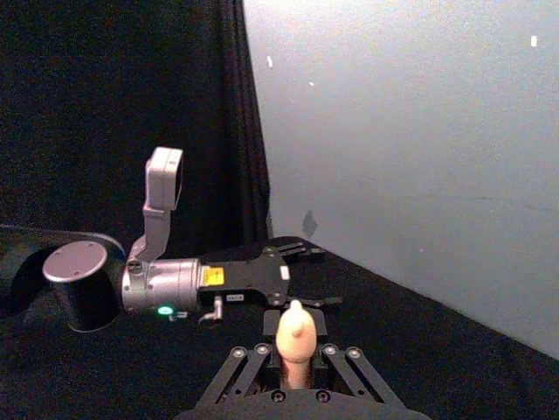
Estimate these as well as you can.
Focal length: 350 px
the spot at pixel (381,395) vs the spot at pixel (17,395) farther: the spot at pixel (17,395)
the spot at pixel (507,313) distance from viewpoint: 0.45 metres
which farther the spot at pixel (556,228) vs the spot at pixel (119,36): the spot at pixel (119,36)
